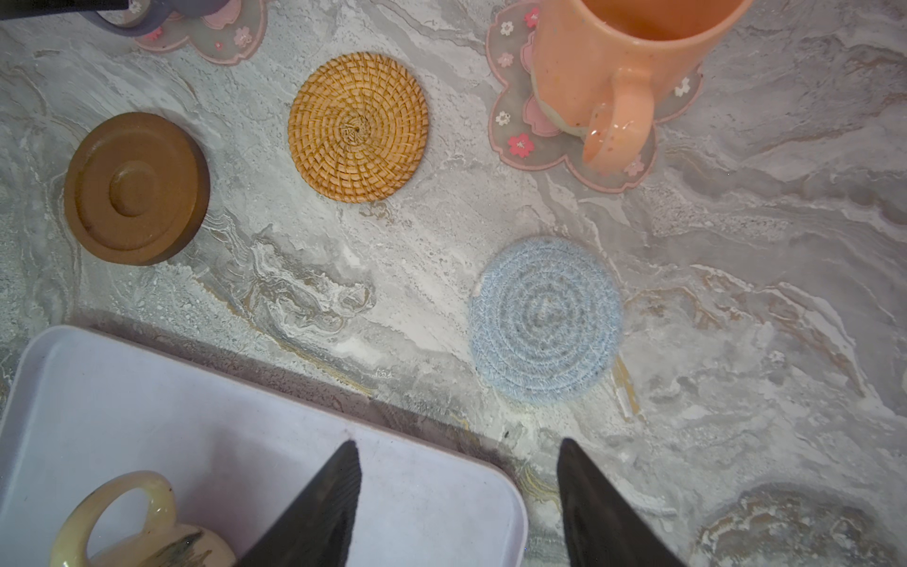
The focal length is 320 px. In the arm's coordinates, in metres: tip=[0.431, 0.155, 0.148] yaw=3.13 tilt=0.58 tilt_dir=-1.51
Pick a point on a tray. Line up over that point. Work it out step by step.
Tray: at (111, 408)
Going straight down, the gripper lands at: (464, 377)
Offset right in the picture ≈ -0.266 m
Offset up in the picture ≈ -0.026 m
Picture right, in the arm's axes = (cos(yaw), sin(yaw)) = (cos(3.13), sin(3.13)) = (-1.000, 0.012)
Picture up, in the arm's axes = (-sin(yaw), cos(yaw)) = (-0.012, -1.000)
Move = offset right × picture right + offset up × picture up = -0.266 × (-1.000, 0.012) + (-0.026) × (-0.012, -1.000) = (0.266, 0.023) m
Goal = tip + move = (0.431, 0.155) + (0.266, 0.023) = (0.697, 0.178) m
Distance to move = √(0.266² + 0.023²) = 0.267 m
Lined up already (within 0.02 m)? 0.267 ≥ 0.02, so no
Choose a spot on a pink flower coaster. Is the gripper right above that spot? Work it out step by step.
Pink flower coaster: at (530, 144)
Going straight down, the gripper lands at: (464, 377)
Offset right in the picture ≈ 0.047 m
Offset up in the picture ≈ 0.156 m
Picture right, in the arm's axes = (cos(yaw), sin(yaw)) = (cos(3.13), sin(3.13)) = (-1.000, 0.012)
Picture up, in the arm's axes = (-sin(yaw), cos(yaw)) = (-0.012, -1.000)
Move = offset right × picture right + offset up × picture up = 0.047 × (-1.000, 0.012) + 0.156 × (-0.012, -1.000) = (-0.049, -0.155) m
Goal = tip + move = (0.431, 0.155) + (-0.049, -0.155) = (0.382, 0.000) m
Distance to move = √((-0.049)² + (-0.155)²) = 0.163 m
Lined up (within 0.02 m)? 0.163 ≥ 0.02, so no
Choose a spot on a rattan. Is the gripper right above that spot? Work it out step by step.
Rattan: at (357, 131)
Going straight down, the gripper lands at: (464, 377)
Offset right in the picture ≈ -0.081 m
Offset up in the picture ≈ 0.168 m
Picture right, in the arm's axes = (cos(yaw), sin(yaw)) = (cos(3.13), sin(3.13)) = (-1.000, 0.012)
Picture up, in the arm's axes = (-sin(yaw), cos(yaw)) = (-0.012, -1.000)
Move = offset right × picture right + offset up × picture up = -0.081 × (-1.000, 0.012) + 0.168 × (-0.012, -1.000) = (0.079, -0.169) m
Goal = tip + move = (0.431, 0.155) + (0.079, -0.169) = (0.510, -0.014) m
Distance to move = √(0.079² + (-0.169)²) = 0.187 m
Lined up (within 0.02 m)? 0.187 ≥ 0.02, so no
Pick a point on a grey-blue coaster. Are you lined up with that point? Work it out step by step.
Grey-blue coaster: at (546, 313)
Going straight down, the gripper lands at: (464, 377)
Offset right in the picture ≈ 0.057 m
Offset up in the picture ≈ 0.043 m
Picture right, in the arm's axes = (cos(yaw), sin(yaw)) = (cos(3.13), sin(3.13)) = (-1.000, 0.012)
Picture up, in the arm's axes = (-sin(yaw), cos(yaw)) = (-0.012, -1.000)
Move = offset right × picture right + offset up × picture up = 0.057 × (-1.000, 0.012) + 0.043 × (-0.012, -1.000) = (-0.058, -0.042) m
Goal = tip + move = (0.431, 0.155) + (-0.058, -0.042) = (0.373, 0.113) m
Distance to move = √((-0.058)² + (-0.042)²) = 0.072 m
Lined up (within 0.02 m)? 0.072 ≥ 0.02, so no
